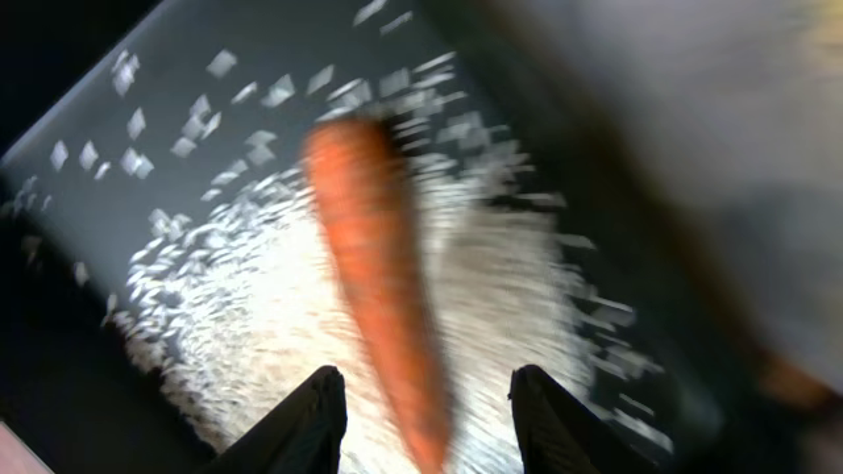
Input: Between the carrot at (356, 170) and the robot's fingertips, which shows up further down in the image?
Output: The robot's fingertips are further down in the image.
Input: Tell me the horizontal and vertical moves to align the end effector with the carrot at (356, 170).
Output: 1.9 cm to the left and 3.5 cm up, then it's aligned.
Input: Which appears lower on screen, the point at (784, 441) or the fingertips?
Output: In the image, the point at (784, 441) appears lower than the fingertips.
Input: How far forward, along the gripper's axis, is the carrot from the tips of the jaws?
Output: 5.1 cm ahead.
